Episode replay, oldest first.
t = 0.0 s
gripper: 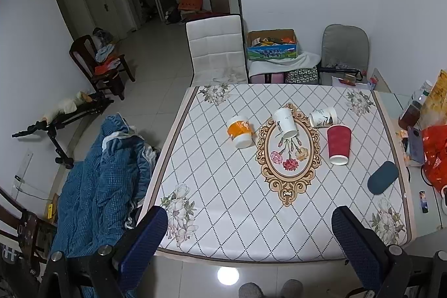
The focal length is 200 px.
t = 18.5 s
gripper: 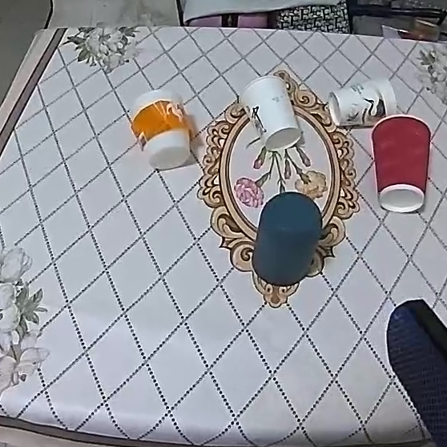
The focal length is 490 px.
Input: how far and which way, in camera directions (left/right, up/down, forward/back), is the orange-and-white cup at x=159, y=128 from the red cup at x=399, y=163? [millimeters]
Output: 317 mm to the left, 47 mm up, 45 mm forward
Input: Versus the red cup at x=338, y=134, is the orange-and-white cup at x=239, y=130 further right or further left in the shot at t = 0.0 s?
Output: left
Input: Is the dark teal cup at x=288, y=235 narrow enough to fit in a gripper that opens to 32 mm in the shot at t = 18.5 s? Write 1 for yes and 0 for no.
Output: 0
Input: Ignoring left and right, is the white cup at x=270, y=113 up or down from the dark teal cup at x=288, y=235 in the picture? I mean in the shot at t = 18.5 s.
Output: up
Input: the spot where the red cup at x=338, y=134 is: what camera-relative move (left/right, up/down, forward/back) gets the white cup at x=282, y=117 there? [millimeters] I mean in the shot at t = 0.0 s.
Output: 179 mm to the right, 63 mm down, 67 mm back
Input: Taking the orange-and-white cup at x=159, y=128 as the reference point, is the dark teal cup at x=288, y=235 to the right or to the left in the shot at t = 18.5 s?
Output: right
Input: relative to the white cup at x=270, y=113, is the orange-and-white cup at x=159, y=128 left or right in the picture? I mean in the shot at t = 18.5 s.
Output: left
